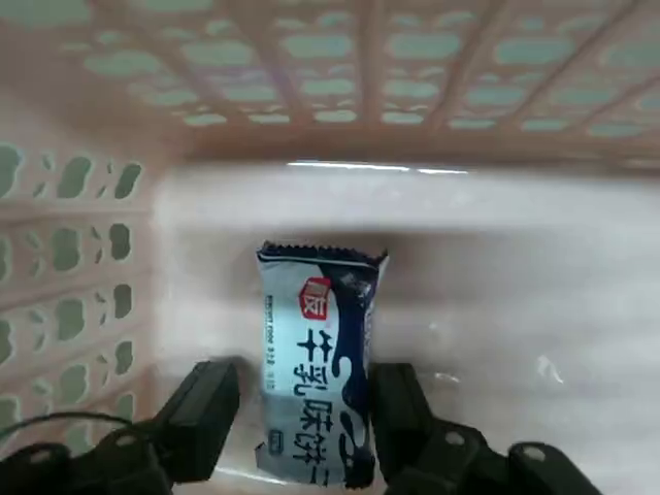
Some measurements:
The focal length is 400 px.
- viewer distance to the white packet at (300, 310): 5.6 in
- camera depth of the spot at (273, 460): 5.9 in
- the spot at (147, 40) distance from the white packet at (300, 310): 3.6 in
